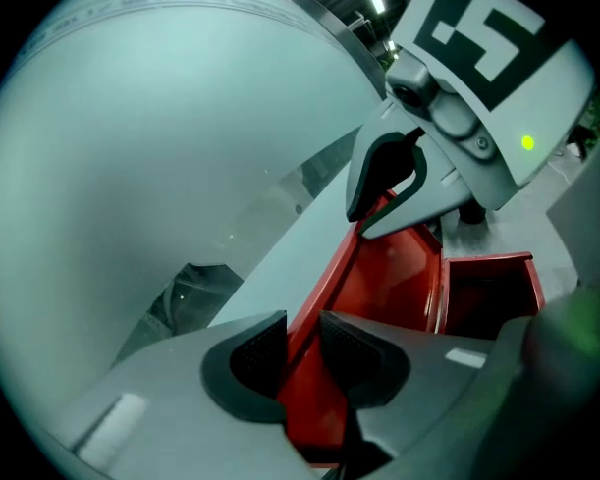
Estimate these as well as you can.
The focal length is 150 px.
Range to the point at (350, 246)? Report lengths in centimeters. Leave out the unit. 13.1
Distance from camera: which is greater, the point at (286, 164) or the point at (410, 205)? point at (286, 164)
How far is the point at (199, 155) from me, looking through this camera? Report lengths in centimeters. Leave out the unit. 9.5
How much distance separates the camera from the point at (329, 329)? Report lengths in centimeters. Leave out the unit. 8.7
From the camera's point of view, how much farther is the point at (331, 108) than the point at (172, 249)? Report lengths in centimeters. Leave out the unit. 14.5
